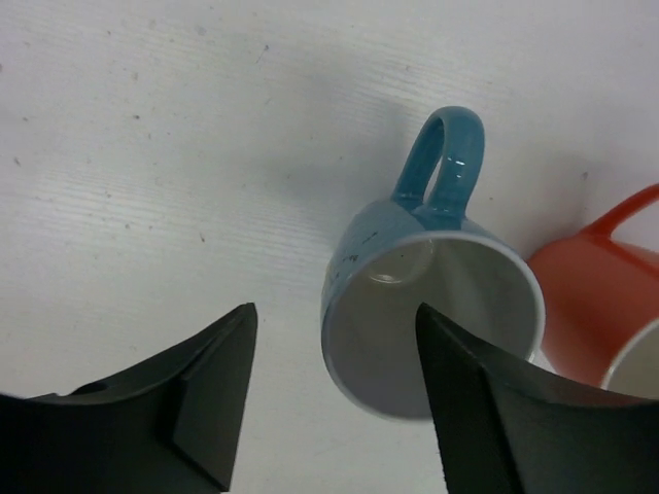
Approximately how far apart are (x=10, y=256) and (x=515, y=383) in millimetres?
283

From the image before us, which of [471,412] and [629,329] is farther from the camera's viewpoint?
[629,329]

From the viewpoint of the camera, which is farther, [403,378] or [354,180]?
[354,180]

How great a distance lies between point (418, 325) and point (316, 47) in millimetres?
150

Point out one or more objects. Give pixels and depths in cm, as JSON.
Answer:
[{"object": "light blue mug", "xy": [383, 327], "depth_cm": 20.3}, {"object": "orange cup", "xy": [597, 298], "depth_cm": 18.5}]

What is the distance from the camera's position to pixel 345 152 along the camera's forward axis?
0.734 feet

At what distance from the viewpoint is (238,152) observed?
222 millimetres

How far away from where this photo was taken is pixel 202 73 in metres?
0.207

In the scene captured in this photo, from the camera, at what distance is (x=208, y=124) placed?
21.6cm

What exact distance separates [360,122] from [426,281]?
0.095m

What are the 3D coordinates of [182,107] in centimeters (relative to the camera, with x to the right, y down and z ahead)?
(-8.2, -7.7, 21.3)

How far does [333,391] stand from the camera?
0.929ft

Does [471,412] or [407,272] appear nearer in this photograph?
[471,412]

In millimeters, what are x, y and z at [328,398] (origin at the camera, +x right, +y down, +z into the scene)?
(-6, 103, 285)

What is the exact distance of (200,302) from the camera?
254mm

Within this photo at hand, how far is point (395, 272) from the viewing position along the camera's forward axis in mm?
239

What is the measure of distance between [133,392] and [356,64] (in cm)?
19.2

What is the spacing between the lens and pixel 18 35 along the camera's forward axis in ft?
0.651
